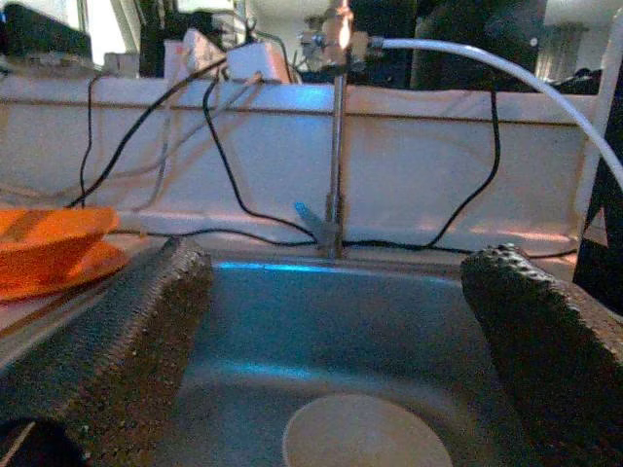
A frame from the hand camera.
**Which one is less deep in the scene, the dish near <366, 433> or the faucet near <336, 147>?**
the dish

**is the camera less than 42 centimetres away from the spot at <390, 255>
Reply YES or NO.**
NO

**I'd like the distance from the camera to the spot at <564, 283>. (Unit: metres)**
0.073 metres

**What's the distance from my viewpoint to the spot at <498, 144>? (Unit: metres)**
0.480 metres

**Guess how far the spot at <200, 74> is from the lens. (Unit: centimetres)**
53.3 centimetres

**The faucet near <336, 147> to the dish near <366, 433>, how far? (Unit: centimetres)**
33.8 centimetres

